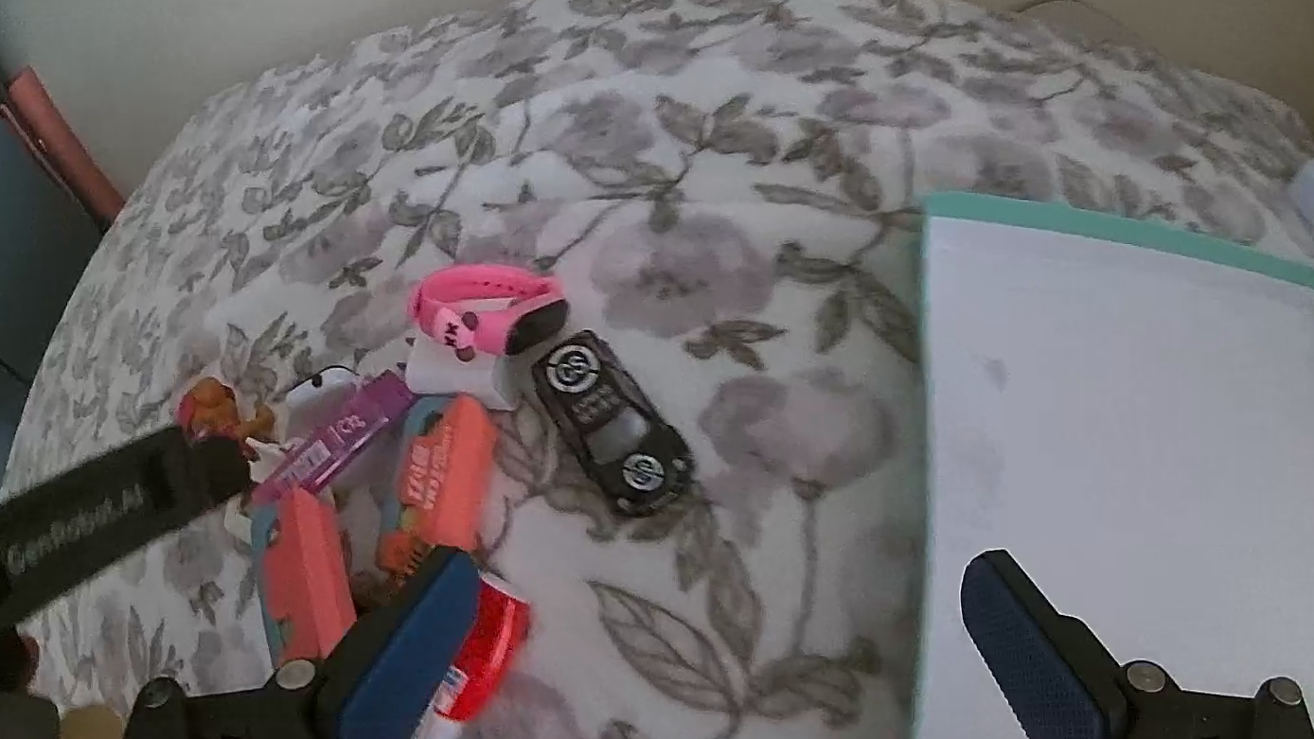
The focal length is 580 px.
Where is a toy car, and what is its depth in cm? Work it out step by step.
Position in the image: (611, 436)
Endpoints: (550, 351), (670, 500)
Span in pixels = √((670 - 550)² + (500 - 351)²) = 191 px
Real span ≈ 6.6 cm
Depth = focal length × real span / span in pixels = 580 × 6.6 / 191 = 20.0 cm
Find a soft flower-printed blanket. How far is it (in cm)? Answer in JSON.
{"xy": [707, 659], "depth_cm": 17.2}
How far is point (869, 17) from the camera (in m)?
0.324
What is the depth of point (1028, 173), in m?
0.243
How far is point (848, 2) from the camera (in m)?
0.335
